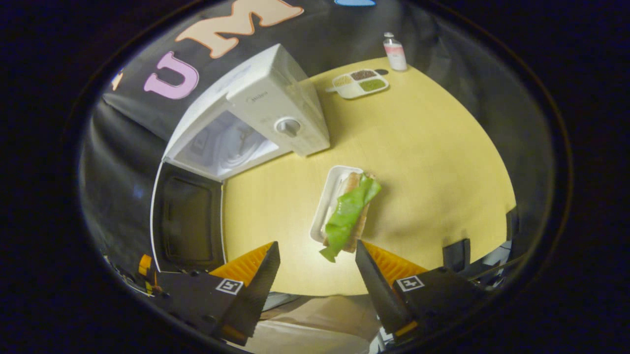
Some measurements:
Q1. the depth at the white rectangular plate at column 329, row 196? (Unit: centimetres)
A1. 32.1 cm

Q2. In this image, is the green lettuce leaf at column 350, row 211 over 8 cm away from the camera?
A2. Yes

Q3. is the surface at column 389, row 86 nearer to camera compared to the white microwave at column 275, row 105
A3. No

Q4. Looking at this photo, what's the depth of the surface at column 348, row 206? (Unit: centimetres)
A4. 18.3 cm

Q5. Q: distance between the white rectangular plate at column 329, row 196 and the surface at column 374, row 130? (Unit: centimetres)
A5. 20.6 cm

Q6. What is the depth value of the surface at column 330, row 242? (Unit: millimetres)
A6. 173 mm

